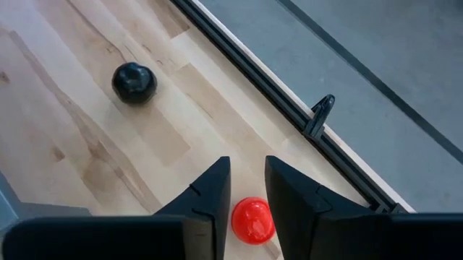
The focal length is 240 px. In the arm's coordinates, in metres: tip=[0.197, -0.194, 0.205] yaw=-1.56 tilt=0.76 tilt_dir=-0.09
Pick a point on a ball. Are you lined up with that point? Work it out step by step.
Ball: at (252, 221)
Where the gripper would land, going straight down: (223, 205)
Offset right in the image ≈ 0.032 m
Offset up in the image ≈ -0.019 m
Image right, in the arm's axes = (cos(yaw), sin(yaw)) = (cos(-1.56), sin(-1.56)) = (0.011, -1.000)
Image up, in the arm's axes = (-sin(yaw), cos(yaw)) = (1.000, 0.011)
Move = offset right × image right + offset up × image up = 0.032 × (0.011, -1.000) + (-0.019) × (1.000, 0.011) = (-0.019, -0.032) m
New position = tip + move = (0.197, -0.194) + (-0.019, -0.032) = (0.178, -0.226) m
Length of the move = √((-0.019)² + (-0.032)²) = 0.037 m
Lined up (within 0.02 m)? 0.037 ≥ 0.02, so no
